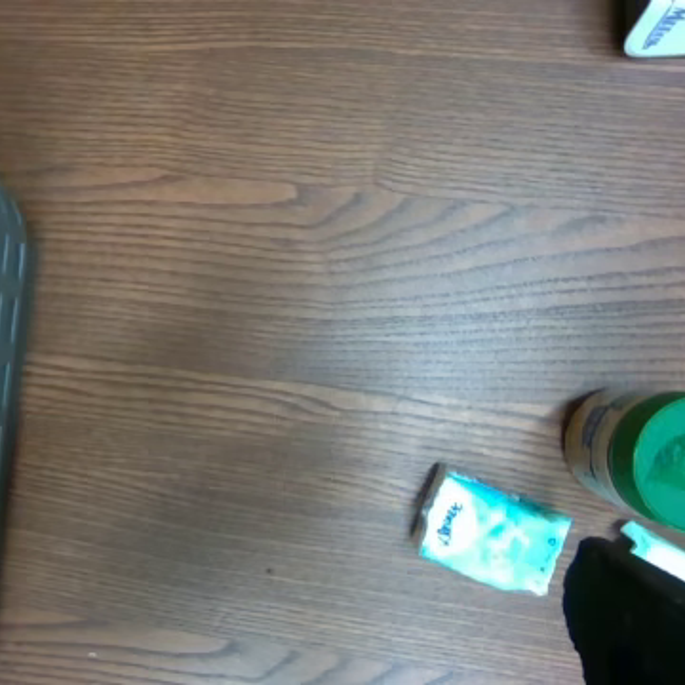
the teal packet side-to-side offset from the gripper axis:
Right by 0.12 m
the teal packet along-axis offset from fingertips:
0.19 m
